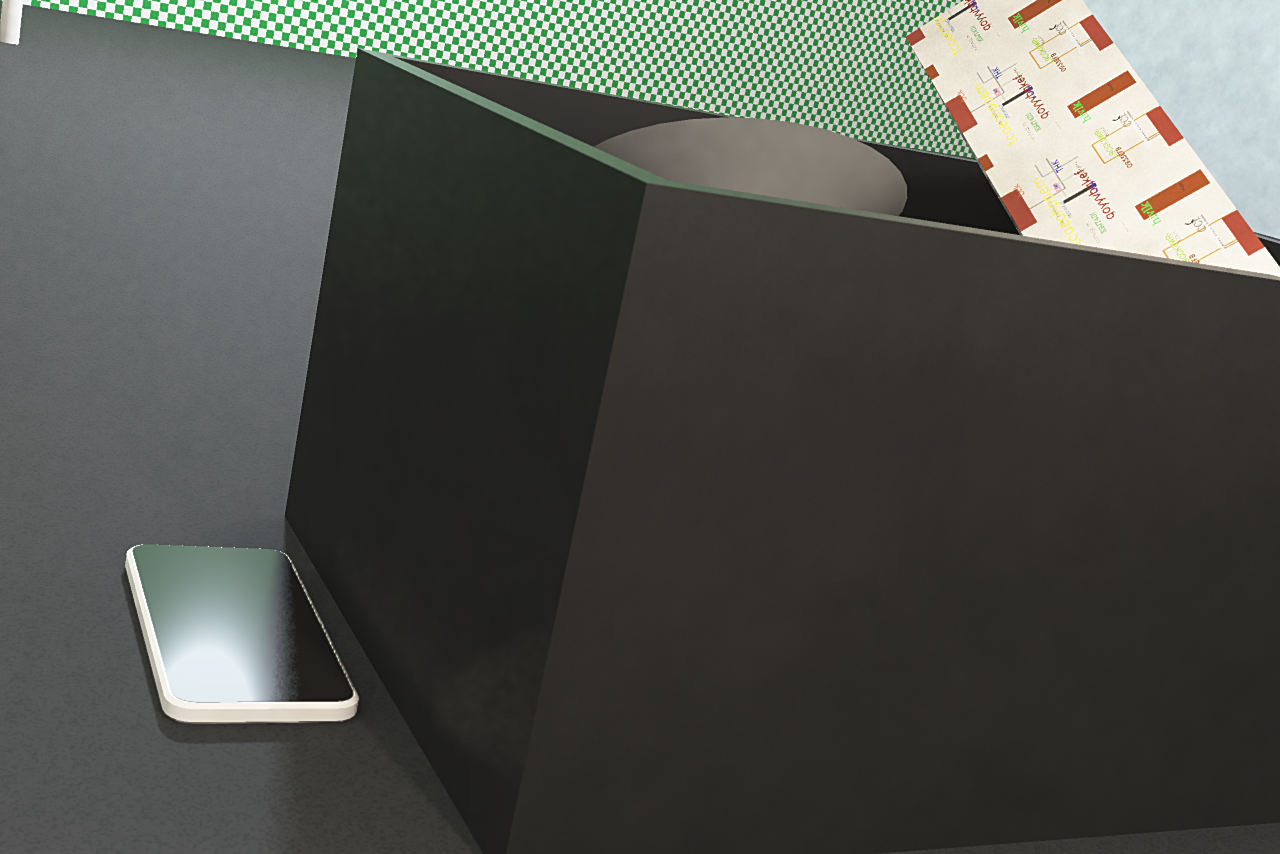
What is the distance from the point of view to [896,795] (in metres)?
0.540

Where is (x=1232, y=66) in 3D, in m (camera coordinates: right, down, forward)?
(1.592, -0.968, 4.168)

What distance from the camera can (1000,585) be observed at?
0.528m

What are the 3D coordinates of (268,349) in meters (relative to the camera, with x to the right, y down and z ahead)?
(-0.241, -0.050, 1.006)

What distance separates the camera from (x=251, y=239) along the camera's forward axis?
1327mm

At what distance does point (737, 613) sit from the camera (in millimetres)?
484

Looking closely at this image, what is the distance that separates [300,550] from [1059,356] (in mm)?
357

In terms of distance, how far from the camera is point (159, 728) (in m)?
0.525

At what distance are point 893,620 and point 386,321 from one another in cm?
23.6

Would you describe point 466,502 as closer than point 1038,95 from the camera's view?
Yes

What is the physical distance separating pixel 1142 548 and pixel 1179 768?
0.349 ft

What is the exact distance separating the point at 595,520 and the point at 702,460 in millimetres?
37

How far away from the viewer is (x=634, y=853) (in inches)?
19.64

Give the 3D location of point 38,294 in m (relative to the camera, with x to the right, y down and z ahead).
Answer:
(-0.394, -0.087, 1.018)

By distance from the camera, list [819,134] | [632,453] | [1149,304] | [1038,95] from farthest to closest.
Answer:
[1038,95]
[819,134]
[1149,304]
[632,453]

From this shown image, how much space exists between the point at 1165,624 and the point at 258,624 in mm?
341

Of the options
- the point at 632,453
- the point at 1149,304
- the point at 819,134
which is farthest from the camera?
the point at 819,134

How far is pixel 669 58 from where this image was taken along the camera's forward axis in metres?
3.906

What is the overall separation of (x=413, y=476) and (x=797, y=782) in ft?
0.587

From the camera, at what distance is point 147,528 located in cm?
68.6

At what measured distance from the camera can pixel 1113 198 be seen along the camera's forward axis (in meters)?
0.601

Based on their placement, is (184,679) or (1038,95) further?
(1038,95)
